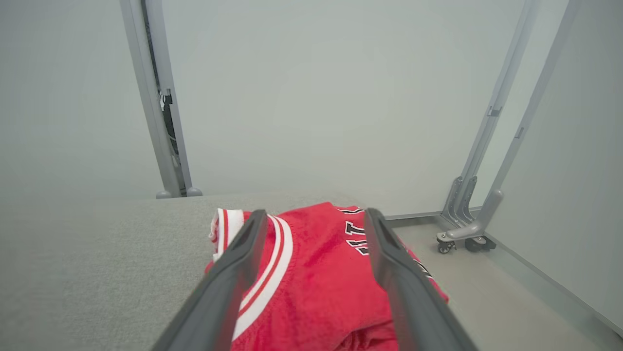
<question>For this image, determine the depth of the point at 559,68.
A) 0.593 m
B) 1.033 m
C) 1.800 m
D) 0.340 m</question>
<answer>A) 0.593 m</answer>
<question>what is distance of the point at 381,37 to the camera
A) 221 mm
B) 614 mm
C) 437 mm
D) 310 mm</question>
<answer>B) 614 mm</answer>
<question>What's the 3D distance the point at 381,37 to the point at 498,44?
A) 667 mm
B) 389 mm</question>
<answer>B) 389 mm</answer>
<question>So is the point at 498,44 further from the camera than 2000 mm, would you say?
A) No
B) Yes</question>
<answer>A) No</answer>
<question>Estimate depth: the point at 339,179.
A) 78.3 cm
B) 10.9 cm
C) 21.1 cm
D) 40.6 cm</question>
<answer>A) 78.3 cm</answer>
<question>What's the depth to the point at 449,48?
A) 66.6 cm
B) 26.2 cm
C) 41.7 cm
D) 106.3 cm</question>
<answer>A) 66.6 cm</answer>
